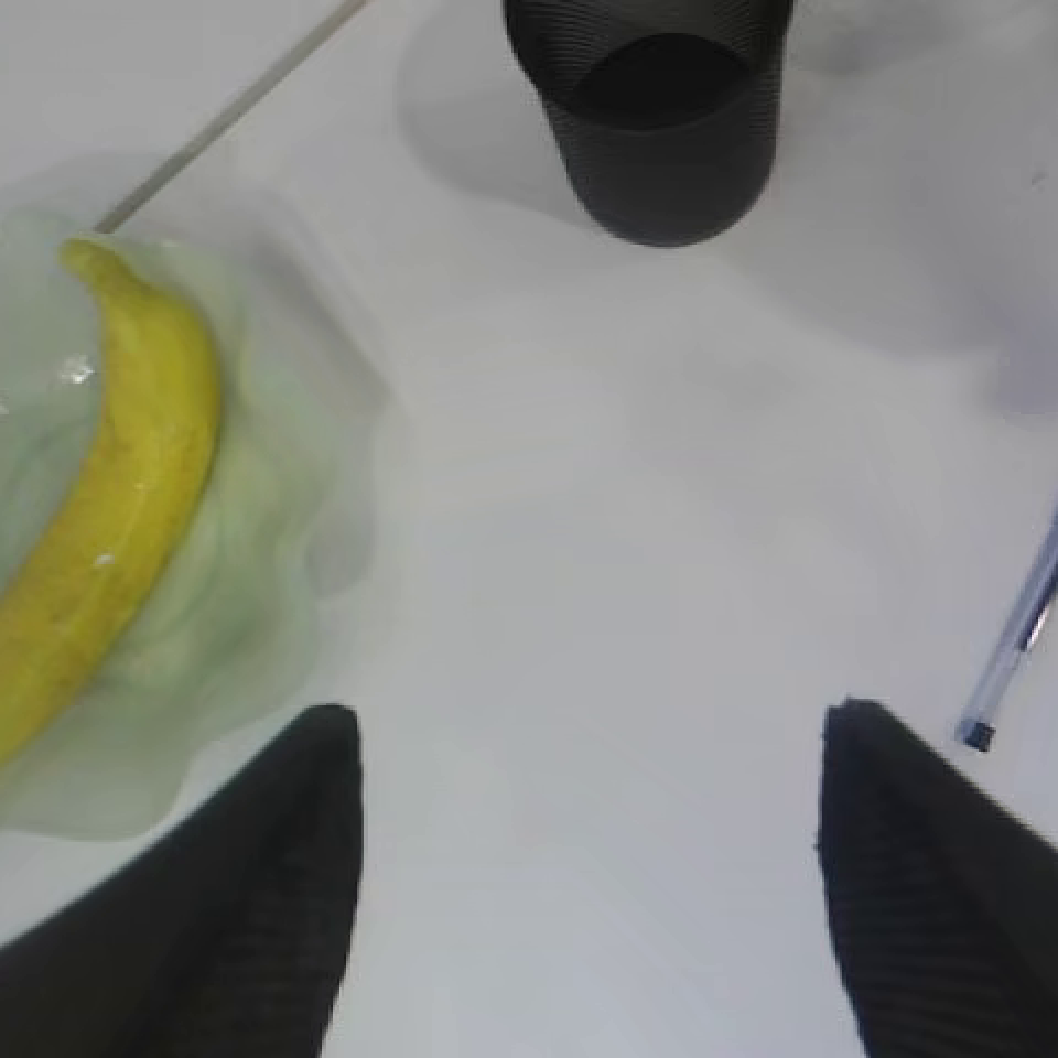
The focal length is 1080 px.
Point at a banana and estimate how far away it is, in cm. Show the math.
Position in the image: (100, 556)
Edge pixels: (17, 752), (156, 289)
Span in pixels = √((156 − 17)² + (752 − 289)²) = 483 px
Real span ≈ 16.7 cm
Depth = focal length × real span / span in pixels = 1080 × 16.7 / 483 = 37.3 cm
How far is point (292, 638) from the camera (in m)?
0.406
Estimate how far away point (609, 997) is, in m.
0.379
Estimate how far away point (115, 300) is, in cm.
35.2
